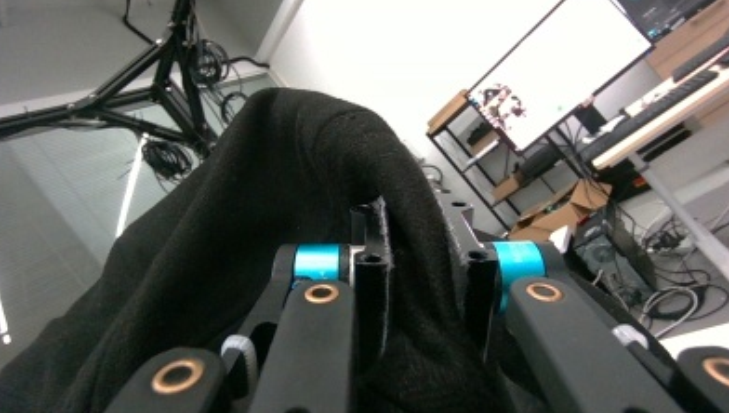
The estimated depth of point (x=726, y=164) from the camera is 209.4 cm.
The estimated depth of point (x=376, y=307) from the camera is 8.5 cm.
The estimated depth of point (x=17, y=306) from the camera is 221.6 cm.
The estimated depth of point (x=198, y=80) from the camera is 155.2 cm.
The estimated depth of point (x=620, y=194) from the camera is 259.9 cm.
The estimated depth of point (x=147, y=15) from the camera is 364.0 cm.
